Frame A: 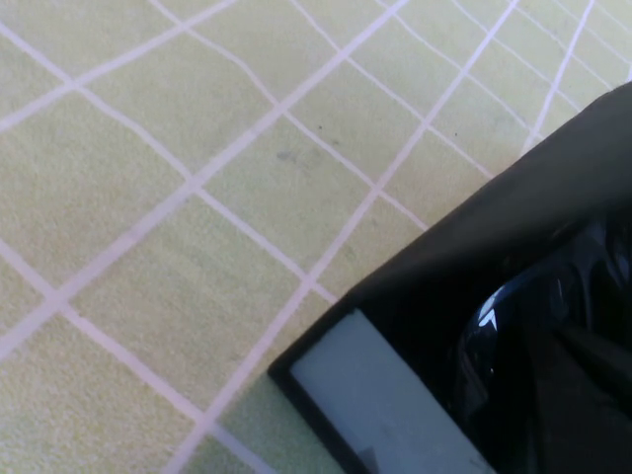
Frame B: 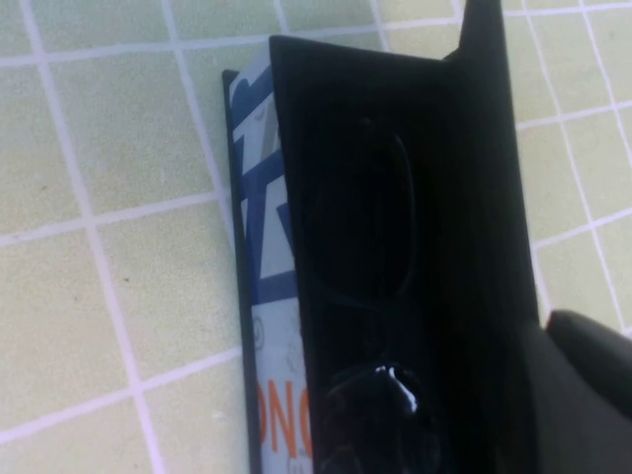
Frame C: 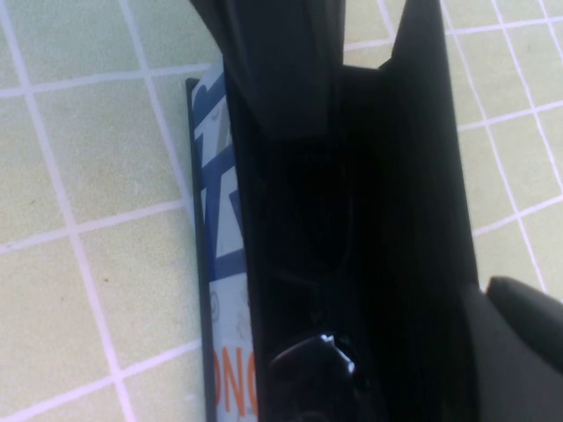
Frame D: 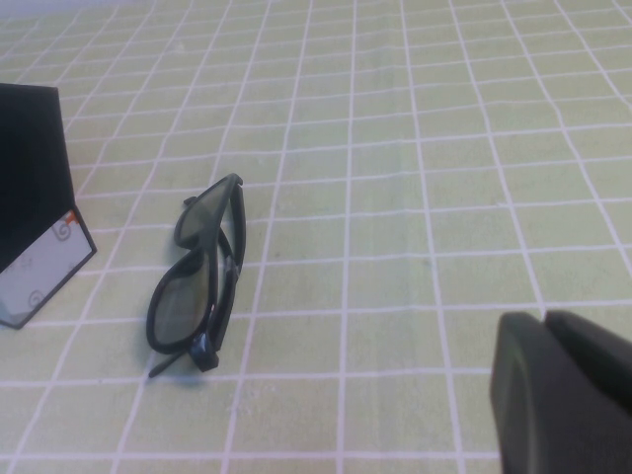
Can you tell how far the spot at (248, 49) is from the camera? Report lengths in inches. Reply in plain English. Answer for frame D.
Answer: Estimated at 22.4 in.
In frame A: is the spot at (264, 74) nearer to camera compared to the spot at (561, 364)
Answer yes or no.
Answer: no
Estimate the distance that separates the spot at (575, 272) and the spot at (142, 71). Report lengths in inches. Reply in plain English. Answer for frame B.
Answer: Approximately 7.1 in.
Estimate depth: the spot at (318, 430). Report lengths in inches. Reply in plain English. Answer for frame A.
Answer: 5.2 in.
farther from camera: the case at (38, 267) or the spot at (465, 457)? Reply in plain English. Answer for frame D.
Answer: That would be the case at (38, 267).
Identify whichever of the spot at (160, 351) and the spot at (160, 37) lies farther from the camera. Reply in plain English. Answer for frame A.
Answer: Farther: the spot at (160, 37)
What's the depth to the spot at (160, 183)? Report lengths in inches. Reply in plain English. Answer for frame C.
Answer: Maybe 7.4 in.
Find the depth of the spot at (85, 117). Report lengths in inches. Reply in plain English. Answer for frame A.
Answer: Looks like 5.9 in.
